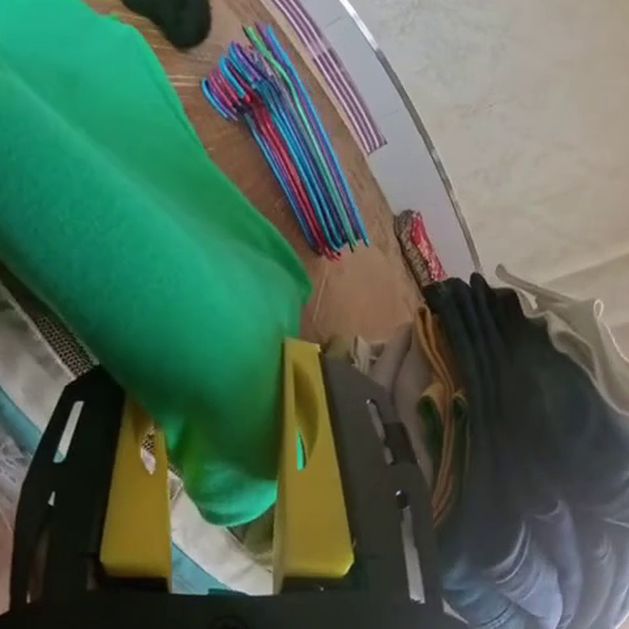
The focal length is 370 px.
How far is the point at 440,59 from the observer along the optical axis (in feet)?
6.34

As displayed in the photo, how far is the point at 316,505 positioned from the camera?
0.07 m

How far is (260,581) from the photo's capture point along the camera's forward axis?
0.986 feet

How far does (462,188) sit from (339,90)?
3.218 ft

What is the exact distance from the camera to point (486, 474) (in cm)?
23.4

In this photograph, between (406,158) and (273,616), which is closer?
(273,616)

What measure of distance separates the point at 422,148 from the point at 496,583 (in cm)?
242.7

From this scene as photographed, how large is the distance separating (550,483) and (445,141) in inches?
94.97

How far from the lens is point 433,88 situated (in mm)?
2030

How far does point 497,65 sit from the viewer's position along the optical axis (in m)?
1.89

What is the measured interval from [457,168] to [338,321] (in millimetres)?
2039

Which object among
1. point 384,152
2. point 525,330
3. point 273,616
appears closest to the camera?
point 273,616

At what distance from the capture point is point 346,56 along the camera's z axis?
1.97 m

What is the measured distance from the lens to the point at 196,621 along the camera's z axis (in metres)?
0.04

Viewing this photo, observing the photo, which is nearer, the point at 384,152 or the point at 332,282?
the point at 332,282

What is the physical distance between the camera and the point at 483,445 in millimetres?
255

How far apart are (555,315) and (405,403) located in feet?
0.58

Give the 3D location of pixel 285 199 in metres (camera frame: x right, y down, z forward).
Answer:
(-0.049, -0.214, 0.666)

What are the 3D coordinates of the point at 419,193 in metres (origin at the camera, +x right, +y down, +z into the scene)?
(0.705, -0.784, 2.350)

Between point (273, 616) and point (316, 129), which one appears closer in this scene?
point (273, 616)

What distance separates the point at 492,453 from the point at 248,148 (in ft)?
1.88

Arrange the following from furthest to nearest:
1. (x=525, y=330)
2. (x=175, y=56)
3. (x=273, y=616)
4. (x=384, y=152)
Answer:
1. (x=384, y=152)
2. (x=175, y=56)
3. (x=525, y=330)
4. (x=273, y=616)

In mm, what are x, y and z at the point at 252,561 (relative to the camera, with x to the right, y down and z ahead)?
(-49, 232, 293)
